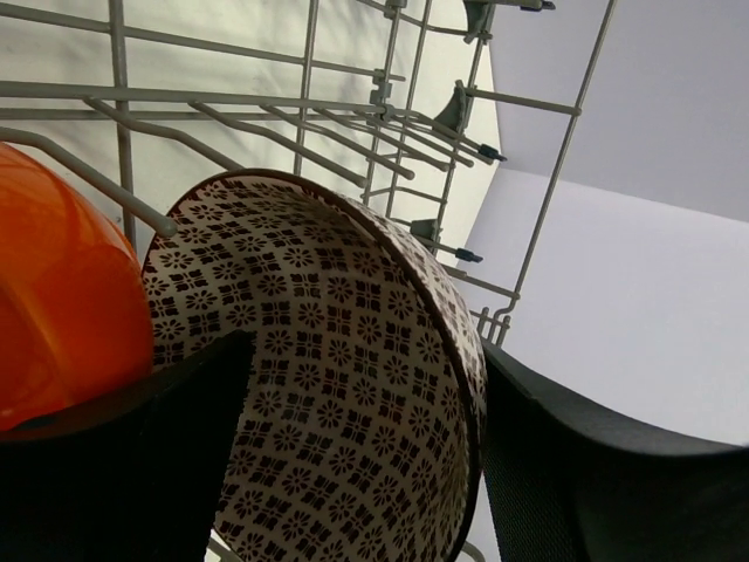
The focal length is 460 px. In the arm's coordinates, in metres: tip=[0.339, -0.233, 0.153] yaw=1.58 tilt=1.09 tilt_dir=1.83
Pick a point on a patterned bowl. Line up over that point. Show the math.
Patterned bowl: at (355, 463)
Spot straight below the gripper: (354, 338)
Gap right in the picture ≈ -0.019 m
Gap up in the picture ≈ -0.038 m
Picture right, in the arm's axes = (cos(yaw), sin(yaw)) = (cos(1.58), sin(1.58)) = (-0.009, 1.000)
Picture up, in the arm's axes = (-sin(yaw), cos(yaw)) = (-1.000, -0.009)
Move = gap right × picture right + gap up × picture up = -0.019 × (-0.009, 1.000) + (-0.038) × (-1.000, -0.009) = (0.038, -0.019) m
New position = tip + move = (0.339, -0.233) + (0.038, -0.019) = (0.377, -0.252) m
Length of the move = √(0.038² + (-0.019)²) = 0.042 m
Lined up to begin with (within 0.02 m)? 0.042 ≥ 0.02, so no
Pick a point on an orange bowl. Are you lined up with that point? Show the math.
Orange bowl: at (76, 340)
Spot straight below the gripper: (354, 338)
Gap right in the picture ≈ -0.063 m
Gap up in the picture ≈ 0.039 m
Picture right, in the arm's axes = (cos(yaw), sin(yaw)) = (cos(1.58), sin(1.58)) = (-0.009, 1.000)
Picture up, in the arm's axes = (-sin(yaw), cos(yaw)) = (-1.000, -0.009)
Move = gap right × picture right + gap up × picture up = -0.063 × (-0.009, 1.000) + 0.039 × (-1.000, -0.009) = (-0.038, -0.063) m
New position = tip + move = (0.339, -0.233) + (-0.038, -0.063) = (0.301, -0.296) m
Length of the move = √((-0.038)² + (-0.063)²) = 0.074 m
Lined up (within 0.02 m)? 0.074 ≥ 0.02, so no
